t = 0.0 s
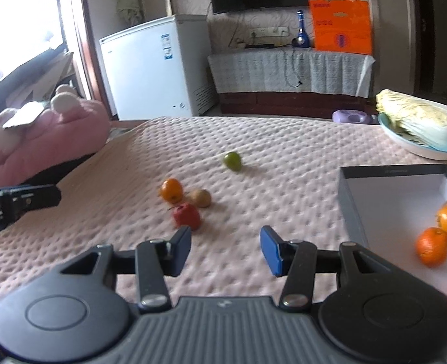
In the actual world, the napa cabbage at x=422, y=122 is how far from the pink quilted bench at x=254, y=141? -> Approximately 32.2 centimetres.
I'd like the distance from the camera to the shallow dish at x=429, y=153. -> Around 28.5 centimetres.
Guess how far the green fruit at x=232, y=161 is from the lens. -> That's 35.3 centimetres.
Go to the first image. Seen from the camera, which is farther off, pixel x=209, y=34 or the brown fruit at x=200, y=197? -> Pixel x=209, y=34 is further away.
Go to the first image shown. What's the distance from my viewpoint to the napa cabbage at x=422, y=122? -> Roughly 30.6 centimetres.
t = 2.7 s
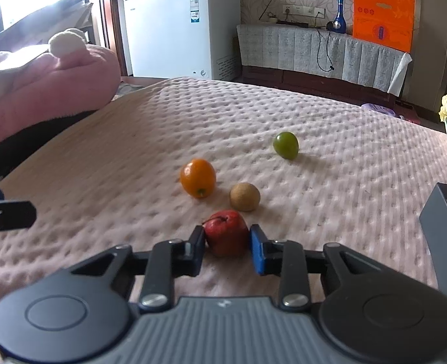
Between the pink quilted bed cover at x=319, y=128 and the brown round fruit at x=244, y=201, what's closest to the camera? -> Going with the brown round fruit.
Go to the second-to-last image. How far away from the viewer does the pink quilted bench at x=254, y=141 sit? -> 43.1 centimetres, roughly.
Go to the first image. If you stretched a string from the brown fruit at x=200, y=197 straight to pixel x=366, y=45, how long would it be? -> Around 159.9 centimetres.
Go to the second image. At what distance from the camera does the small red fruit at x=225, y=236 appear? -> Maybe 13.2 centimetres.
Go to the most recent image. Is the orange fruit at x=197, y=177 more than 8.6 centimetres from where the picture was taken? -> yep
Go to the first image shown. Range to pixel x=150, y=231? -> Estimated at 27.4 centimetres.
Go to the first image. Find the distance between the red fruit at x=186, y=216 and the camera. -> It's about 26.0 centimetres away.
